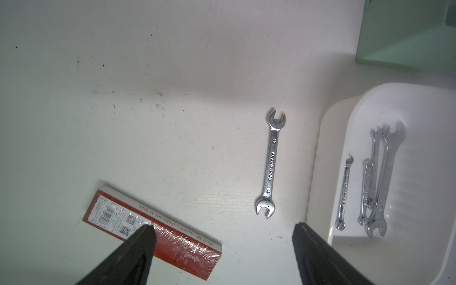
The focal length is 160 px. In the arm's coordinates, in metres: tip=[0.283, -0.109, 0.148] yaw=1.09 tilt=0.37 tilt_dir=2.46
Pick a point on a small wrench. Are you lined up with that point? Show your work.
Small wrench: pixel (265, 201)
Where the gripper would land: (218, 167)
Error right in the image ≈ 0.069 m
Error up in the image ≈ -0.048 m
Image right, in the arm's axes = (cos(yaw), sin(yaw)) = (cos(1.09), sin(1.09)) = (0.462, 0.887)
Image up, in the arm's axes = (-sin(yaw), cos(yaw)) = (-0.887, 0.462)
Move = error right · image right + error up · image up = 0.069 · (0.462, 0.887) + (-0.048) · (-0.887, 0.462) = (0.074, 0.039) m
Target = tip + move = (0.283, -0.109) + (0.074, 0.039) = (0.357, -0.070) m
Length of the move = √(0.074² + 0.039²) = 0.084 m
Lined up (within 0.02 m)? 0.084 ≥ 0.02, so no
